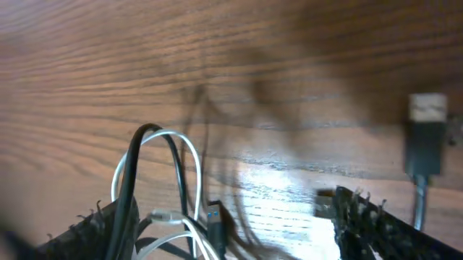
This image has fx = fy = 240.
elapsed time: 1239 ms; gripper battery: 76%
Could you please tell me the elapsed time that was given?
The elapsed time is 1239 ms.

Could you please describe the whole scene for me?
A brown wooden surface with visible grain fills most of the view, with light shining off part of it. Black and white cables loop up at the lower left, and a dark connector on a pale cable is at the right edge. Some blurry dark objects stick up along the bottom edge.

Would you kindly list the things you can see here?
Wooden surface, black and white cables, a dark connector, blurry dark parts

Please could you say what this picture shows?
It shows a close view of a brown wooden surface with black and white cables and a dark connector on a pale cable.

how far up or down should you move the gripper, in its own frame, to line up on the plug seen at x=426, y=141? Reply in plain English.
From the hand camera's perspective, the plug seen at x=426, y=141 is offset from the gripper centerline by 0.7 in up.

Depth estimate for the plug seen at x=426, y=141, please. Reply in plain English.
Measured from the camera, the plug seen at x=426, y=141 is 4.6 in away.

Compute the lateral displacement of the plug seen at x=426, y=141 from the center of the fingertips. Reply in plain English.
The side offset from the fingertips to the plug seen at x=426, y=141 works out to 3.9 in to the right.

